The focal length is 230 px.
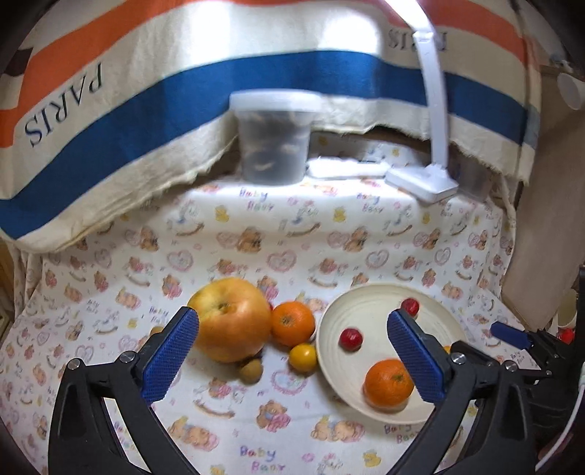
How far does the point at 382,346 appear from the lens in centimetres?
22.7

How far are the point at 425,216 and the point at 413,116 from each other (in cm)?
16.6

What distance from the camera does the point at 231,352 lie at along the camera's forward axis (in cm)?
17.6

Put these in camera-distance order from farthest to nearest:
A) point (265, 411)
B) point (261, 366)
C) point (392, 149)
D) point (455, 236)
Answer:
point (392, 149) → point (455, 236) → point (261, 366) → point (265, 411)

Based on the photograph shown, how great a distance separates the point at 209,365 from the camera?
0.664 ft

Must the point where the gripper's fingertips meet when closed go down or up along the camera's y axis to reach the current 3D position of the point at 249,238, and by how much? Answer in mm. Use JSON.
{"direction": "up", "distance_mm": 42}

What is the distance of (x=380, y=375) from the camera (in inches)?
6.48

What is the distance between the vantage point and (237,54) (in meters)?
0.190

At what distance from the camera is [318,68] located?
8.32 inches

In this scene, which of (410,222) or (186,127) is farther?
(410,222)

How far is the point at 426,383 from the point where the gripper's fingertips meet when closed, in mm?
88

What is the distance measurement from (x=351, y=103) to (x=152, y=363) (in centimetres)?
29.8

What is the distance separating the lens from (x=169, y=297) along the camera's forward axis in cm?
27.0

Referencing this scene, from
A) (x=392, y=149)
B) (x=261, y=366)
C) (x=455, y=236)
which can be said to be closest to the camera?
(x=261, y=366)

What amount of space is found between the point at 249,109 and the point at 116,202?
0.168m

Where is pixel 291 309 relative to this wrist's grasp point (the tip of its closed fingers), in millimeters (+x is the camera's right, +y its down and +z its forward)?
(0, 34, 98)

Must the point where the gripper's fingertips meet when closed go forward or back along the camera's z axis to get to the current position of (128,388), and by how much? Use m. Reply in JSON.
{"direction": "back", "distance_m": 0.085}

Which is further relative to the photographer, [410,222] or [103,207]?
[410,222]

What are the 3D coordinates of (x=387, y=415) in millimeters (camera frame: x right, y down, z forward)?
(91, 163, 152)

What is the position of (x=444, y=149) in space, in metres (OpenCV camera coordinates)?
(0.233, -0.144, 0.263)

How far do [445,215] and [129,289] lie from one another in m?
0.477

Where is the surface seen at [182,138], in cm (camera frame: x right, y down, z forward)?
(-10.4, -10.1, 18.0)

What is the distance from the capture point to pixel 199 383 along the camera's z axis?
182mm

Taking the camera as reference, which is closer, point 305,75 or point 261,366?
point 261,366

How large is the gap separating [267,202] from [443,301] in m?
0.318

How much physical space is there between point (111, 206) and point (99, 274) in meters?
0.155

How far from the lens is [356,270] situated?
0.305 m
